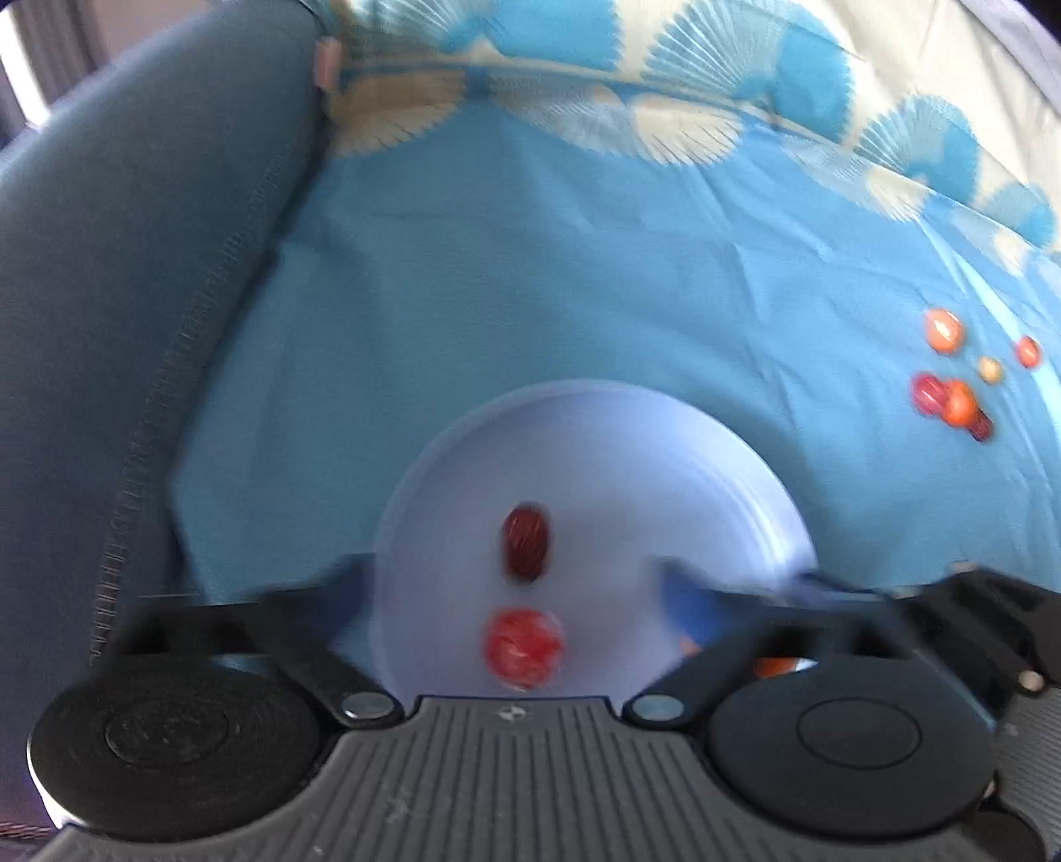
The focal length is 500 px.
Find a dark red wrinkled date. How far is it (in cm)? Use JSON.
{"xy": [524, 534], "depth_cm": 19.7}
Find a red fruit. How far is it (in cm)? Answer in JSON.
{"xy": [524, 642], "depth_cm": 17.2}
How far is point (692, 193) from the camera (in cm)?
35.6
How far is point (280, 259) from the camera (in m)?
0.294
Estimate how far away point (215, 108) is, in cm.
22.0
